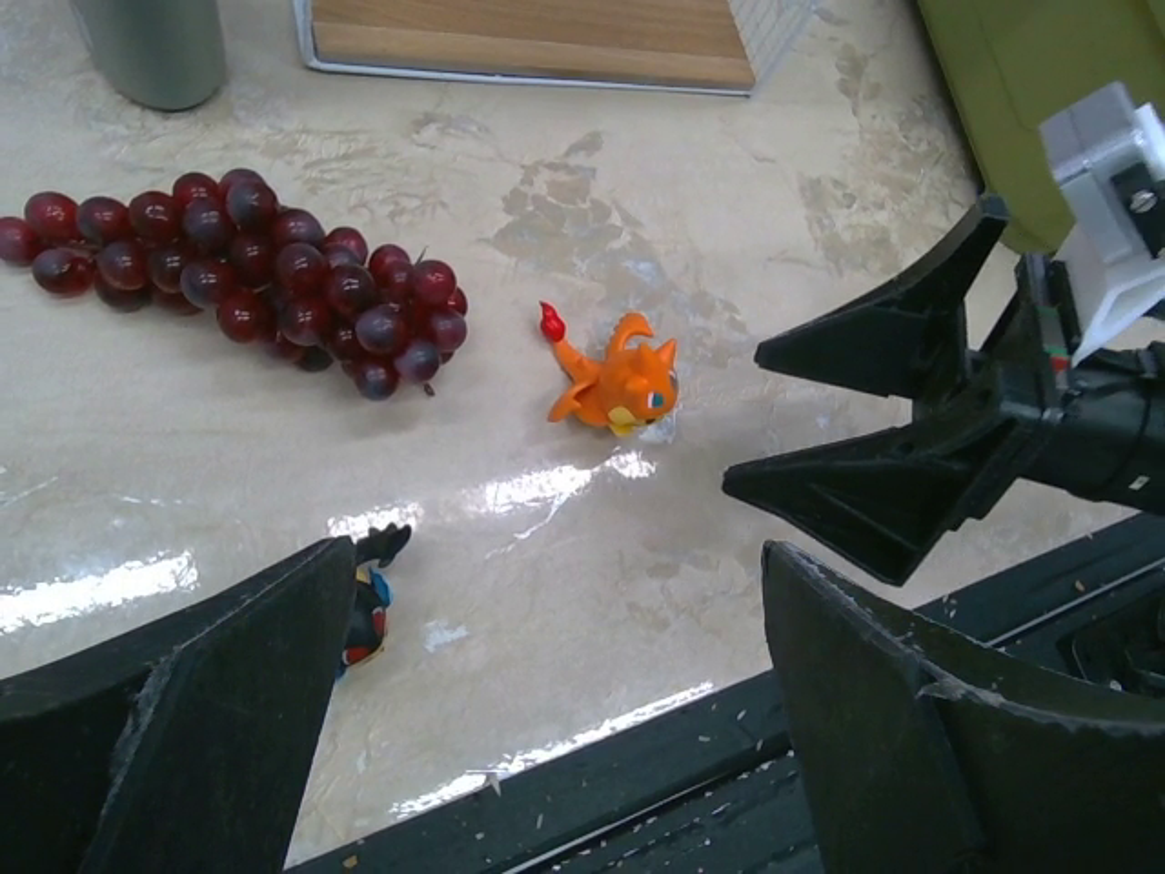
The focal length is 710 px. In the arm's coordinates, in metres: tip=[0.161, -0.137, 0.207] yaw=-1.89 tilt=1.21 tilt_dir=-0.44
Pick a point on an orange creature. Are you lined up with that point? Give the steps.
Orange creature: at (628, 390)
Spot straight below the gripper: (435, 635)
Offset right in the image ≈ 0.073 m
Offset up in the image ≈ 0.110 m
Image right, in the arm's axes = (cos(yaw), sin(yaw)) = (cos(-1.89), sin(-1.89)) = (-0.314, -0.949)
Image up, in the arm's axes = (-sin(yaw), cos(yaw)) = (0.949, -0.314)
Move = offset right × image right + offset up × image up = 0.073 × (-0.314, -0.949) + 0.110 × (0.949, -0.314) = (0.081, -0.104) m
Goal = tip + move = (0.161, -0.137) + (0.081, -0.104) = (0.242, -0.241) m
Length of the move = √(0.081² + (-0.104)²) = 0.132 m
Lined up (within 0.02 m)? 0.132 ≥ 0.02, so no
